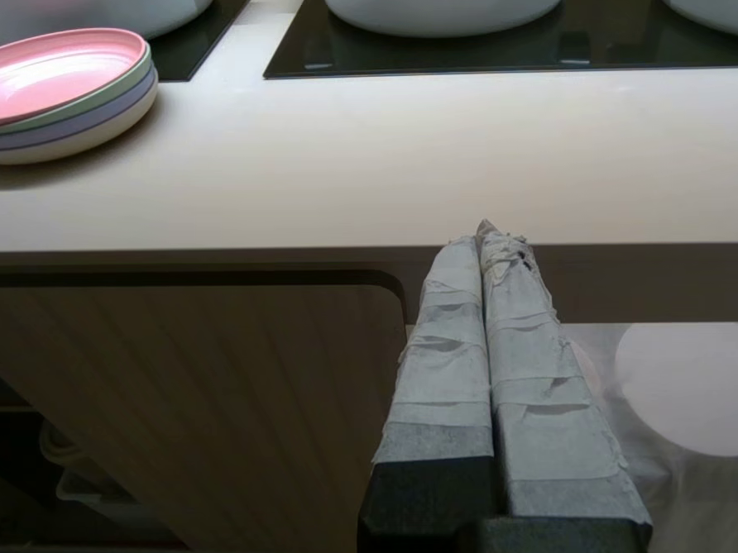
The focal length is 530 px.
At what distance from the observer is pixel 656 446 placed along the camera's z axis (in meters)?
0.634

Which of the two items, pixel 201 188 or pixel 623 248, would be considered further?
pixel 201 188

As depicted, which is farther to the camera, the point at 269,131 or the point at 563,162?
the point at 269,131

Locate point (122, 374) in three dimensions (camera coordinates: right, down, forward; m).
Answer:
(-0.228, 0.092, 0.528)

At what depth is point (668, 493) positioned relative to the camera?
62.5 centimetres

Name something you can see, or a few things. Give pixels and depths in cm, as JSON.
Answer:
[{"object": "closed fluted door", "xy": [169, 408], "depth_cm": 56.6}]

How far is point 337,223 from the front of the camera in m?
0.402

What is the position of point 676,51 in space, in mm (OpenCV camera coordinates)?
(331, -244, 538)

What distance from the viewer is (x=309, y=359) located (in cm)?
47.7

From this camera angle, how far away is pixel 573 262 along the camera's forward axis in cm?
36.7

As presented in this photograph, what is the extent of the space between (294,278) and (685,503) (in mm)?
583

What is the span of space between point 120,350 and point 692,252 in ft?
1.565

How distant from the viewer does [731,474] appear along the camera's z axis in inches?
23.94

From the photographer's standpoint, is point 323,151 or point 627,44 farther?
point 627,44

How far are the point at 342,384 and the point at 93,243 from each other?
0.231 metres

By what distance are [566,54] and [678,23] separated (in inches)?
6.39

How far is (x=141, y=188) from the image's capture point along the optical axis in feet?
1.526

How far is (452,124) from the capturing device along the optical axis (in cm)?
48.3
